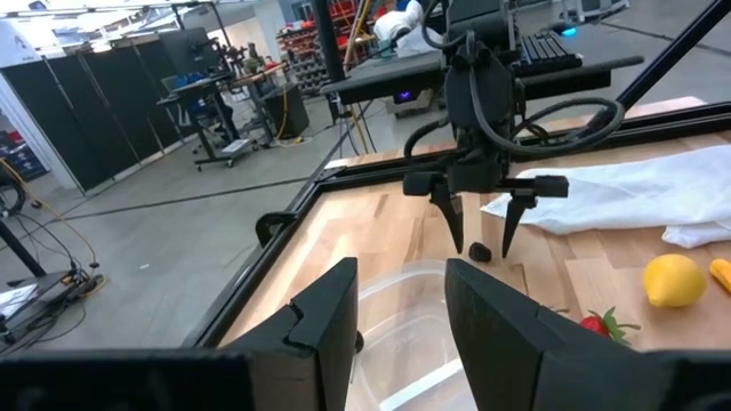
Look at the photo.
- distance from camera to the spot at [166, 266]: 237cm
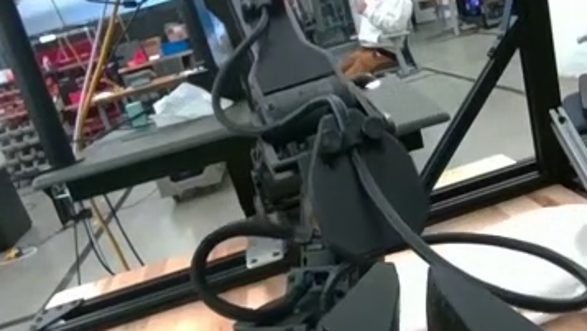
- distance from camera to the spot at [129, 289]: 77cm
